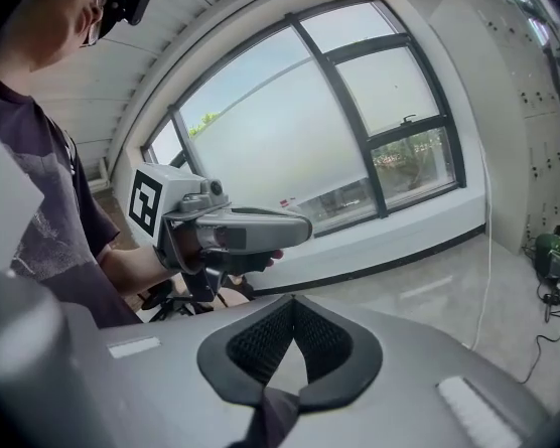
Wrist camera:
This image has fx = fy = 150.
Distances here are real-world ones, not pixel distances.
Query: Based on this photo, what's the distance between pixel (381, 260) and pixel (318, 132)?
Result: 1217 mm
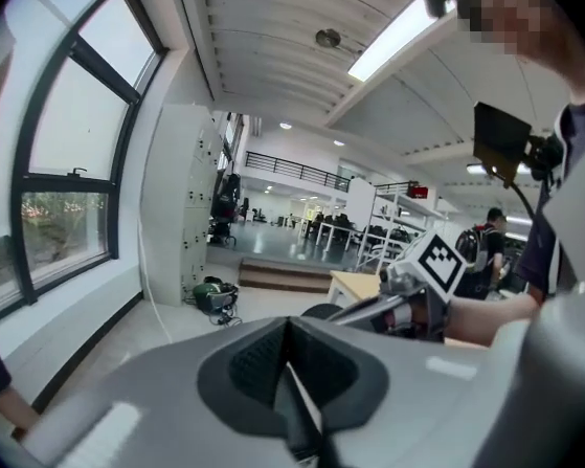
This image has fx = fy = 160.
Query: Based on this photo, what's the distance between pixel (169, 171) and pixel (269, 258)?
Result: 1901 mm
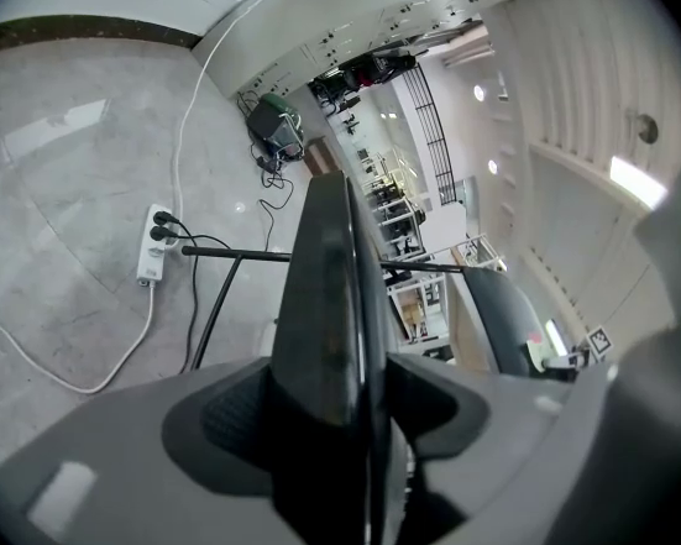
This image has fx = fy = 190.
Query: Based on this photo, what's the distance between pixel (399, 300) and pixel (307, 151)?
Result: 2685 mm
